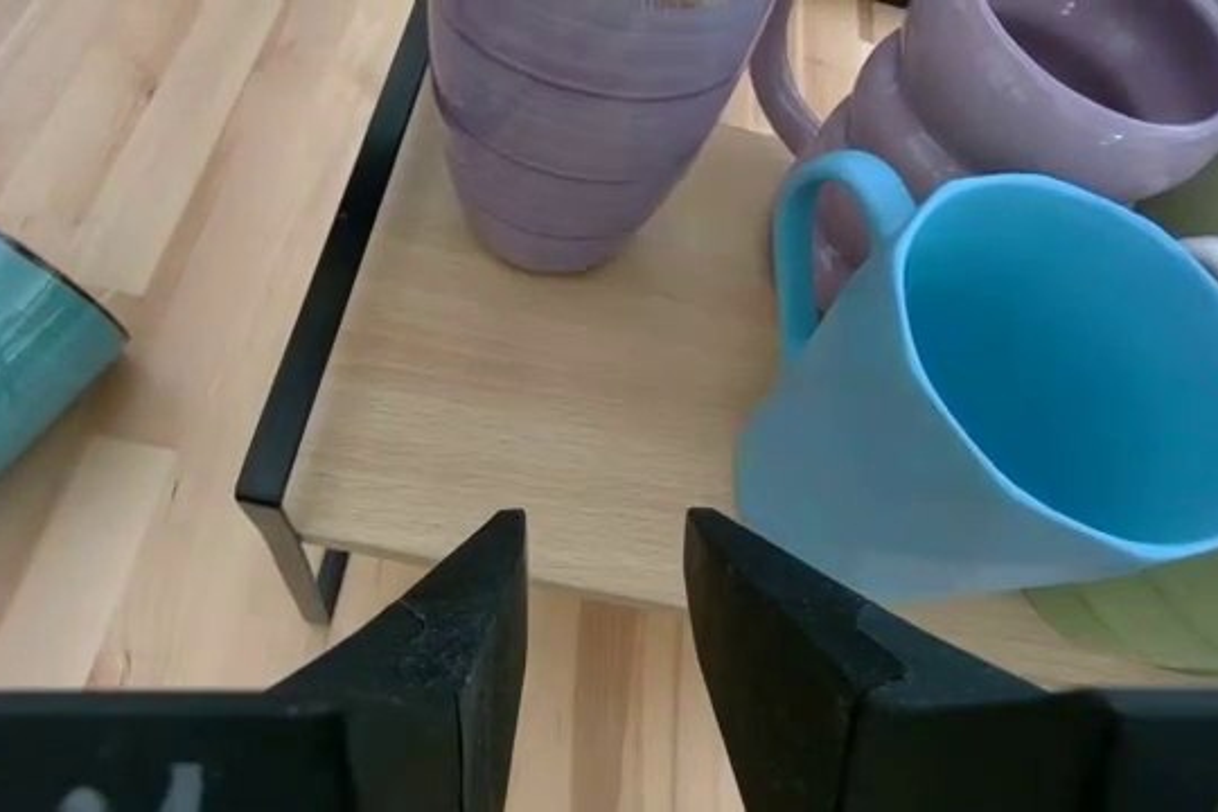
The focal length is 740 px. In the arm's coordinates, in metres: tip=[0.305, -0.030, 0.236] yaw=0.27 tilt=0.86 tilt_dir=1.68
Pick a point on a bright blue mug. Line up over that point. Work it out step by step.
Bright blue mug: at (1009, 436)
Going straight down, the gripper lands at: (472, 706)
Gap right in the picture ≈ 0.136 m
Gap up in the picture ≈ 0.056 m
Picture right, in the arm's axes = (cos(yaw), sin(yaw)) = (cos(0.27), sin(0.27)) = (0.964, 0.267)
Picture up, in the arm's axes = (-sin(yaw), cos(yaw)) = (-0.267, 0.964)
Move = gap right × picture right + gap up × picture up = 0.136 × (0.964, 0.267) + 0.056 × (-0.267, 0.964) = (0.116, 0.090) m
Goal = tip + move = (0.305, -0.030) + (0.116, 0.090) = (0.421, 0.060) m
Distance to move = √(0.116² + 0.090²) = 0.147 m
Lined up already (within 0.02 m)? 0.147 ≥ 0.02, so no
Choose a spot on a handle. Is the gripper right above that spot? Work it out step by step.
Handle: at (858, 170)
Going straight down, the gripper lands at: (472, 706)
Gap right in the picture ≈ 0.070 m
Gap up in the picture ≈ 0.101 m
Picture right, in the arm's axes = (cos(yaw), sin(yaw)) = (cos(0.27), sin(0.27)) = (0.964, 0.267)
Picture up, in the arm's axes = (-sin(yaw), cos(yaw)) = (-0.267, 0.964)
Move = gap right × picture right + gap up × picture up = 0.070 × (0.964, 0.267) + 0.101 × (-0.267, 0.964) = (0.041, 0.116) m
Goal = tip + move = (0.305, -0.030) + (0.041, 0.116) = (0.346, 0.086) m
Distance to move = √(0.041² + 0.116²) = 0.123 m
Lined up (within 0.02 m)? 0.123 ≥ 0.02, so no
